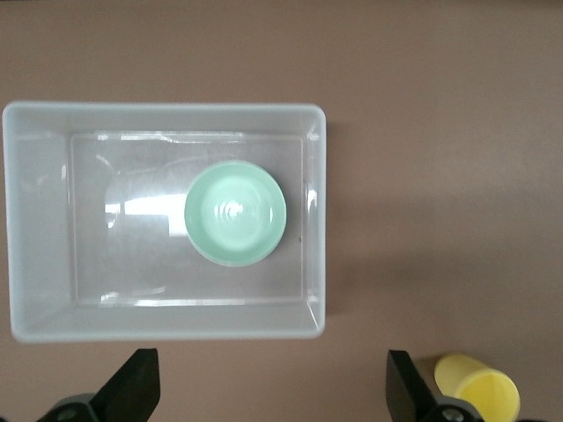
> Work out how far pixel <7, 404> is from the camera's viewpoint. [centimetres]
49.3
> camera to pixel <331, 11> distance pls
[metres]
0.497
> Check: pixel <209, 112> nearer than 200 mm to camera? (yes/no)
No
